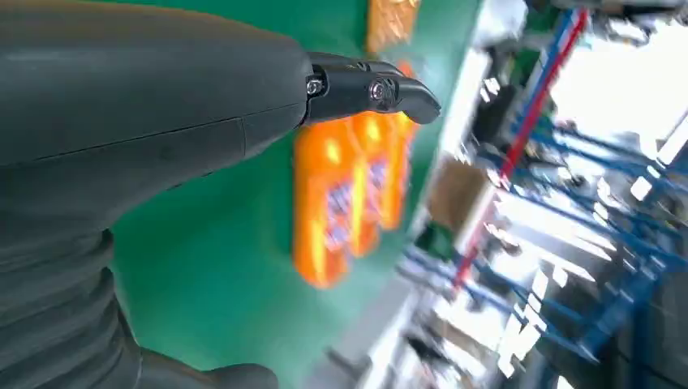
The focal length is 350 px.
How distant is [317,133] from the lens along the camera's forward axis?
371mm

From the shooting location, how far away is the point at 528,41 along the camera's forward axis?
1835 millimetres

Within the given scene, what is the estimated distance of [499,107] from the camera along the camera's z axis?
106.5 cm
